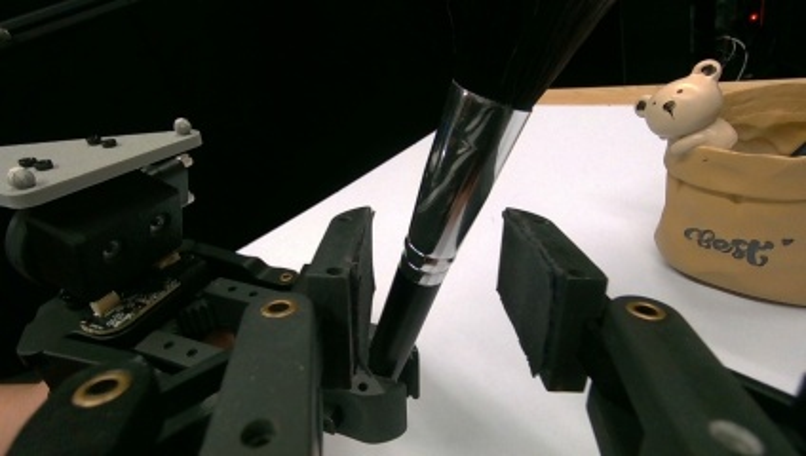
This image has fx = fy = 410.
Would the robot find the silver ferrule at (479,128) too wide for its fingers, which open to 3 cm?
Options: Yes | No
No
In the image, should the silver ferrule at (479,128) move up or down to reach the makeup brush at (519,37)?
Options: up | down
up
